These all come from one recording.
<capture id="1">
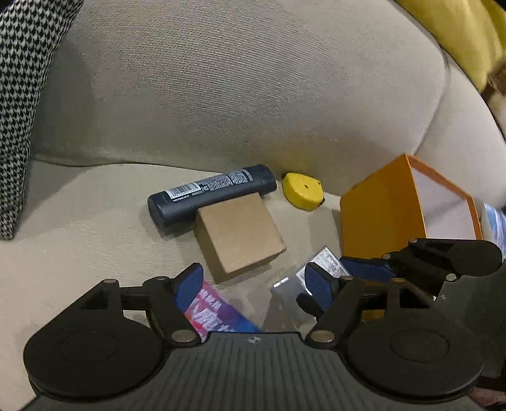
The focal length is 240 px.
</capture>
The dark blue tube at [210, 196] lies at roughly 207 mm from the camera.
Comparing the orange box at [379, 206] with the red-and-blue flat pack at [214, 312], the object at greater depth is the orange box.
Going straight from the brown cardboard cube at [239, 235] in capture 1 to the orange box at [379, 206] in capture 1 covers 147 mm.
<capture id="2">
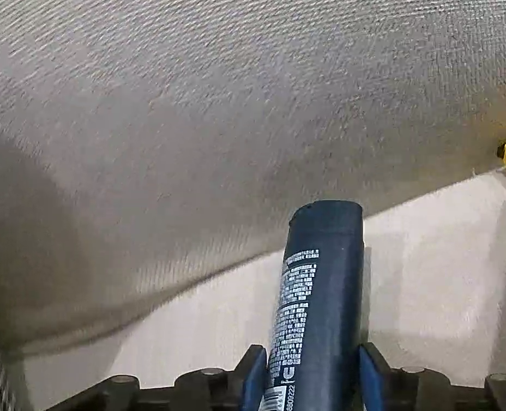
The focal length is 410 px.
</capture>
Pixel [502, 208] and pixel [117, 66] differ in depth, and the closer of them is pixel [117, 66].
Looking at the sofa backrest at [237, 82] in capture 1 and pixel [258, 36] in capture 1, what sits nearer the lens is pixel [258, 36] in capture 1.
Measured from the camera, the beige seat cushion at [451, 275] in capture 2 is 167 mm away.
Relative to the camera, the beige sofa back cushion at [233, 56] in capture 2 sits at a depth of 161 mm.
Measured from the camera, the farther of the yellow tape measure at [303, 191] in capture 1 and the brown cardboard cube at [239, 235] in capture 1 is the yellow tape measure.
